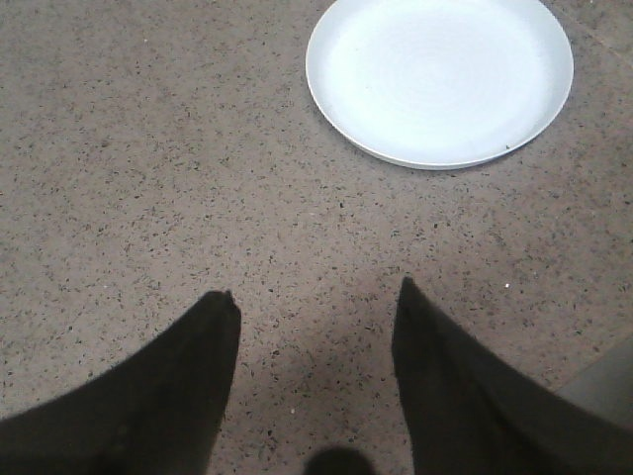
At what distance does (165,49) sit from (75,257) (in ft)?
0.605

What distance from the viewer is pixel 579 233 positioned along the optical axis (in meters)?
0.298

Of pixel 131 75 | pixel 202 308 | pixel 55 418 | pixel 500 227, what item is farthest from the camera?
pixel 131 75

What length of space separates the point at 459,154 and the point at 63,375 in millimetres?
280

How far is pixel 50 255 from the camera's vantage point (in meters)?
0.323

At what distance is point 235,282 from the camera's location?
303 millimetres

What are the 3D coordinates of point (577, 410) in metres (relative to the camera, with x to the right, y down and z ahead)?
(0.039, 0.029, 0.073)

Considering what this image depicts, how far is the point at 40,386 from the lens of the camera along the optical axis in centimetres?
28.5

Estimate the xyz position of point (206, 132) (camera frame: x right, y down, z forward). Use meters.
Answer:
(-0.082, -0.061, 0.358)

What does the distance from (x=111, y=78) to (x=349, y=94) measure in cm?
19.3

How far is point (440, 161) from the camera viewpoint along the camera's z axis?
318 mm

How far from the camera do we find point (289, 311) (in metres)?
0.292

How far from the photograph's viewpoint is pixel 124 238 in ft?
1.063

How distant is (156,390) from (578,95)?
35.6cm

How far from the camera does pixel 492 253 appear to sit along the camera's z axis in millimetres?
297

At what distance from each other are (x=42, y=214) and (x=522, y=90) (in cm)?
34.7

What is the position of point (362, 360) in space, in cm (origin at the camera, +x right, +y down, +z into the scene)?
(2.6, 8.2, 27.6)

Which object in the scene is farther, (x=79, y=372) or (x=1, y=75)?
(x=1, y=75)

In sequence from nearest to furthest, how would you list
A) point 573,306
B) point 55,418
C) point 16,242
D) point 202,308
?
point 55,418 < point 202,308 < point 573,306 < point 16,242

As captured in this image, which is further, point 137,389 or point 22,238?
point 22,238

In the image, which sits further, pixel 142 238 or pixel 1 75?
pixel 1 75

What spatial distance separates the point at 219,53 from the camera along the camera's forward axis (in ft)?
1.288

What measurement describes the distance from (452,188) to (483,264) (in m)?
0.055
